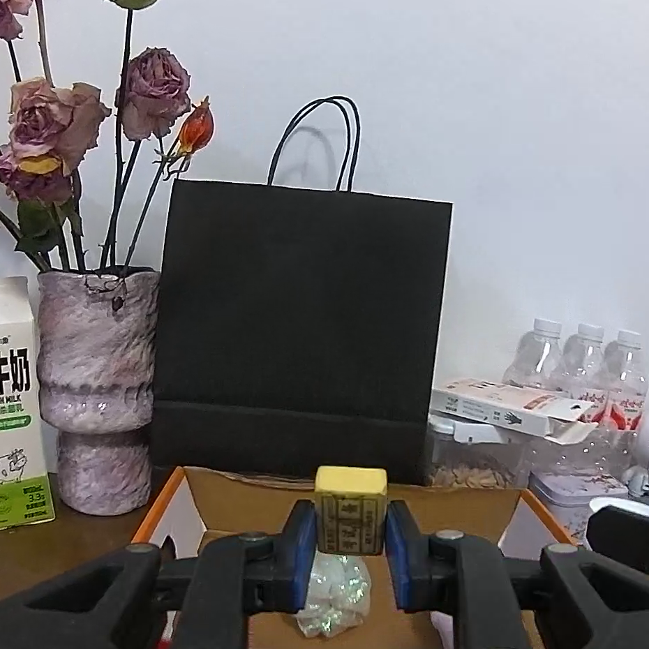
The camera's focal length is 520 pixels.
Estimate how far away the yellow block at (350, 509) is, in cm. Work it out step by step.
True size ≈ 2.5 cm
Opposite edges: (348, 553), (352, 468)
Apparent size = √((352 - 348)² + (553 - 468)²) = 85 px
Depth = focal length × true size / apparent size = 520 × 2.5 / 85 = 15.3 cm
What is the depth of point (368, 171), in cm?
52.9
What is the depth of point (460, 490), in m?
0.473
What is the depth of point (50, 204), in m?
0.355
